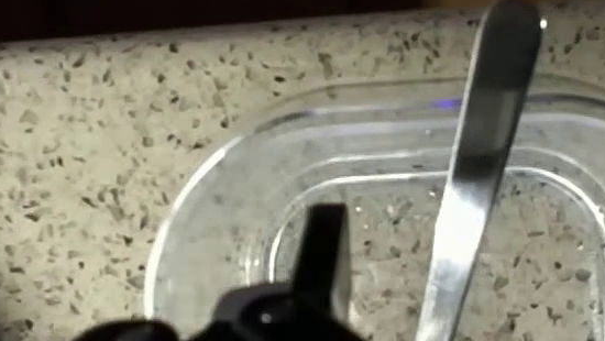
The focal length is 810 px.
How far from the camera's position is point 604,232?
0.737 ft

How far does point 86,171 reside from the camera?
0.243 m

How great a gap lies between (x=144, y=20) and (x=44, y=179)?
872mm

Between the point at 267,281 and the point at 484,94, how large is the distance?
0.328ft

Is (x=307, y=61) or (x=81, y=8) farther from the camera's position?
(x=81, y=8)

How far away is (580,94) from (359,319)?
0.092 m

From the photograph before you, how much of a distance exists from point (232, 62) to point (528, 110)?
8.7 cm

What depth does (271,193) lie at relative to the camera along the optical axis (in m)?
0.237

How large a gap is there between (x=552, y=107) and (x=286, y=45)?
80 millimetres

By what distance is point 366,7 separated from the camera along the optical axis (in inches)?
41.57

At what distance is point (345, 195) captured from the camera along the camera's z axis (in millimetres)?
234

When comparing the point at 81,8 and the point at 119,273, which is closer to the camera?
the point at 119,273

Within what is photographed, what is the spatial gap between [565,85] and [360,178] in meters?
0.066

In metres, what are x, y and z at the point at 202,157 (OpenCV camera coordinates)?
(-0.028, -0.004, 0.239)

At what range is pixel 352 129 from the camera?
0.235m

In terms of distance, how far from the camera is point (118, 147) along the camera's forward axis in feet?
0.794

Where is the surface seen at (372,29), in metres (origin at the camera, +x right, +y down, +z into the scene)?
(0.021, -0.042, 0.236)

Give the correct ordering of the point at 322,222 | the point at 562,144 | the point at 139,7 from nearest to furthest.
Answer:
the point at 322,222
the point at 562,144
the point at 139,7

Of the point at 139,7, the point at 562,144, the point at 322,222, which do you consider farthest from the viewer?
the point at 139,7

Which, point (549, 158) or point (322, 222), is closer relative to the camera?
point (322, 222)

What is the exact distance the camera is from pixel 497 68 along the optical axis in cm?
16.4

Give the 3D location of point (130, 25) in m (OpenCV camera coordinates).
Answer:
(-0.218, -0.188, 1.086)

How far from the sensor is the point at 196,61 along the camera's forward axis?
0.240 m
